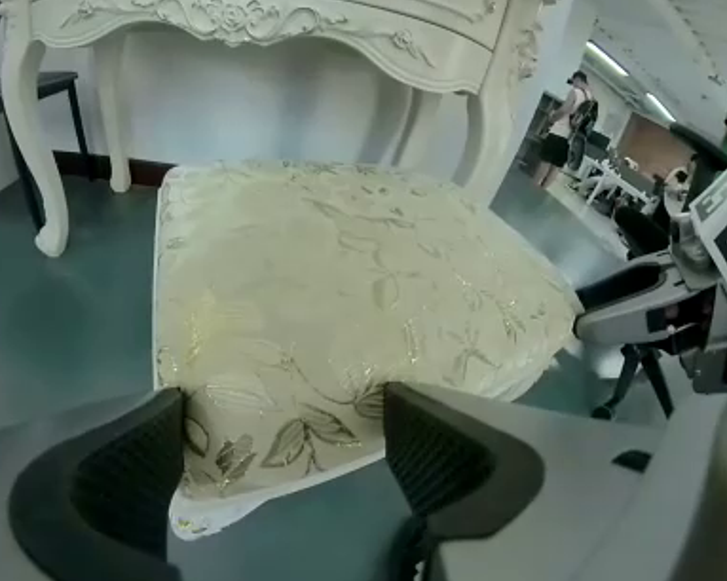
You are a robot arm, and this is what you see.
Query: Locate a stool and estimate the distance from the camera (cm). Write "NOT_FOUND" for anything that's not in the picture.
Result: column 333, row 304, 11 cm
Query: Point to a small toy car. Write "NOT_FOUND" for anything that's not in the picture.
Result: NOT_FOUND
